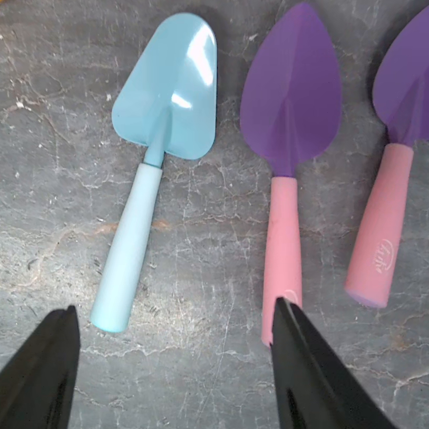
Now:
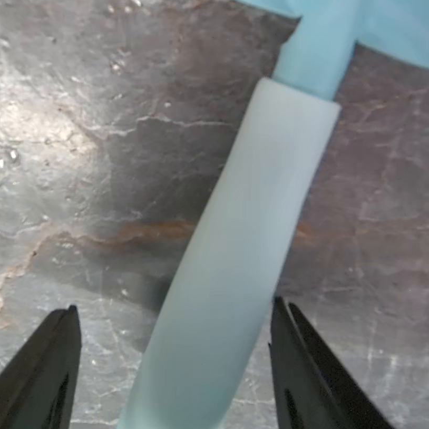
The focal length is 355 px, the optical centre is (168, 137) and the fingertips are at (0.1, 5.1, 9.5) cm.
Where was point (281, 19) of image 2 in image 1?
[144, 147]
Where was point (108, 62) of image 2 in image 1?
[92, 162]
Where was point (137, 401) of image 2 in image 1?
[98, 302]
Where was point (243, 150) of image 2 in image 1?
[134, 189]
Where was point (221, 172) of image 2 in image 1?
[128, 198]
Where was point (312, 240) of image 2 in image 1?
[168, 227]
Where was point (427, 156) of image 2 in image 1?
[200, 189]
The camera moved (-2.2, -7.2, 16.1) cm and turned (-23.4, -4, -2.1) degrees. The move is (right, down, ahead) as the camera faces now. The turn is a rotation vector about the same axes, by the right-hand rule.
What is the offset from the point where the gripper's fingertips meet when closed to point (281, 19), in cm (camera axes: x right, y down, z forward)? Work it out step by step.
Same point in image 1: (144, 147)
Lens distortion: small
Without the rotation = (144, 147) rotated by (23.4, 4, 2.1) degrees = (171, -5)
Parallax in x = 171 - 281 = -110 px
Pixels from centre = 171 - 168 = 3 px
Depth = (focal length * move right - pixels from centre * move ahead) / parallax = (355 * (-2.2) - 3 * 16.1) / (-110) = (-781 - 48.3) / (-110) = -829.3 / (-110) = 7.5 cm
Right of the camera: about 2.4 cm
Down from the camera: about -2.3 cm
Offset = (right, down, depth) - fingertips = (2.4, -2.3, 7.5) - (0.1, 5.1, 9.5) = (2.3, -7.4, -2.0) cm
Between the fingers? no
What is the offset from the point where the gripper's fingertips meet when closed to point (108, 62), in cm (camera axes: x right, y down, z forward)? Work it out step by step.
Same point in image 1: (92, 162)
Lens distortion: small, but non-square pixels can throw off triangulation
Depth: about 8.4 cm
Right of the camera: about -1.4 cm
Down from the camera: about -1.6 cm
Offset = (right, down, depth) - fingertips = (-1.4, -1.6, 8.4) - (0.1, 5.1, 9.5) = (-1.5, -6.7, -1.1) cm
Between the fingers? no
